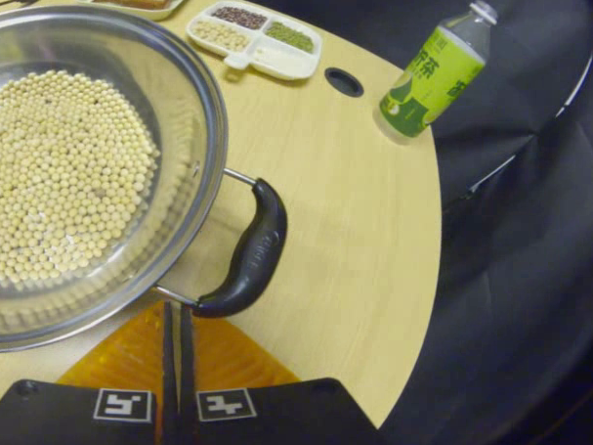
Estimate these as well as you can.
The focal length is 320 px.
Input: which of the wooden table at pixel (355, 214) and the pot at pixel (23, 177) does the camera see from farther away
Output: The wooden table
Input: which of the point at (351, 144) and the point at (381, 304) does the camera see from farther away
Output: The point at (351, 144)
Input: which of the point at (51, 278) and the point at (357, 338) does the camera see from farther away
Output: The point at (357, 338)
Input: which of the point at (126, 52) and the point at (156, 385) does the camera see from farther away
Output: The point at (126, 52)
